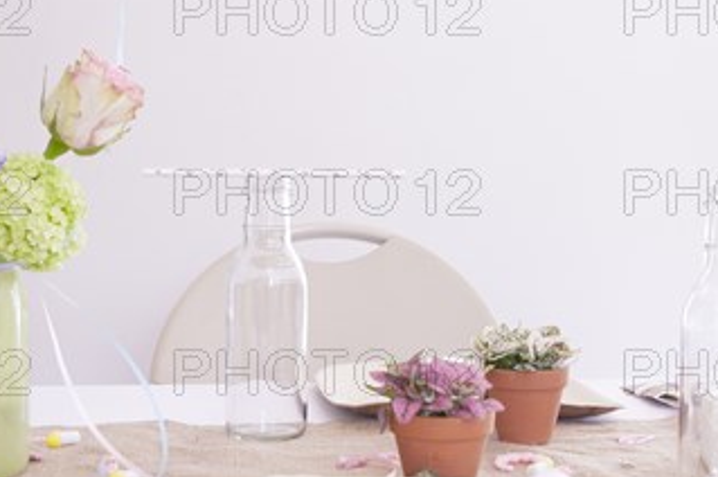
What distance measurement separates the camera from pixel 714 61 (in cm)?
230

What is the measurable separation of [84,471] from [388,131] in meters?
1.28

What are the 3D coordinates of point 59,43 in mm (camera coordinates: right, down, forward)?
(-470, -306, 2157)

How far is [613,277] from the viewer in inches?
90.2

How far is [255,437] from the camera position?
1166mm

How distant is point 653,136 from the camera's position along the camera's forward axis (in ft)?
7.52

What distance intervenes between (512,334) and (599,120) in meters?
1.21

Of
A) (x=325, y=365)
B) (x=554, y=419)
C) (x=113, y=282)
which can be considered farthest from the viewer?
(x=113, y=282)

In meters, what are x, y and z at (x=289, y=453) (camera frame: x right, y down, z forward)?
(-0.06, 0.17, 1.10)

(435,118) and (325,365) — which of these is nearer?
(325,365)

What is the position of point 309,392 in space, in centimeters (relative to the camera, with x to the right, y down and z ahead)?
(-5, 16, 137)

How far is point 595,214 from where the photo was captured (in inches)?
89.8

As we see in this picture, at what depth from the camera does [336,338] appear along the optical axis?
1.80 m

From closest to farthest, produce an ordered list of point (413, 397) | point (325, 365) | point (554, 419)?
point (413, 397), point (554, 419), point (325, 365)

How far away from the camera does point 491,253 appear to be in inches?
88.8

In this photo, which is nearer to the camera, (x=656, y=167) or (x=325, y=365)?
(x=325, y=365)

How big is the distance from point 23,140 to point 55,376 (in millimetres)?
383

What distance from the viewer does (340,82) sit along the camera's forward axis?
2.22m

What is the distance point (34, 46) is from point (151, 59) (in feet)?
0.60

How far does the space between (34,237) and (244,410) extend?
0.35 meters

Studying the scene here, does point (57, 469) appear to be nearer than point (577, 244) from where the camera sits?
Yes

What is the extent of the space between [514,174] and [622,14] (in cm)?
33

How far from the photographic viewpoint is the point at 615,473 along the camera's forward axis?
104 cm
